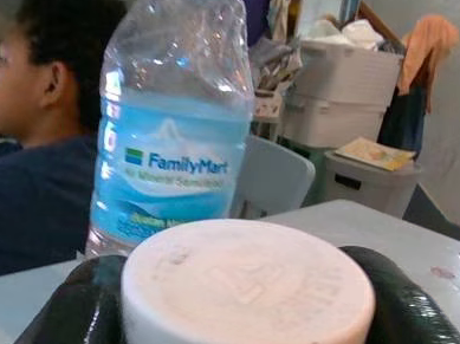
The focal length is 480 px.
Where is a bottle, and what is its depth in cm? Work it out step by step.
Pixel: (176, 92)
Edges: (102, 104), (250, 117)
Size in the image = √((250 − 102)² + (117 − 104)²) = 149 px
Real size ≈ 5.6 cm
Distance = focal length × real size ÷ size in the image = 480 × 5.6 ÷ 149 = 18.0 cm
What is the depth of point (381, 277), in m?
0.076
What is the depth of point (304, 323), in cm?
6.3
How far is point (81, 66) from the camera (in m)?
0.646
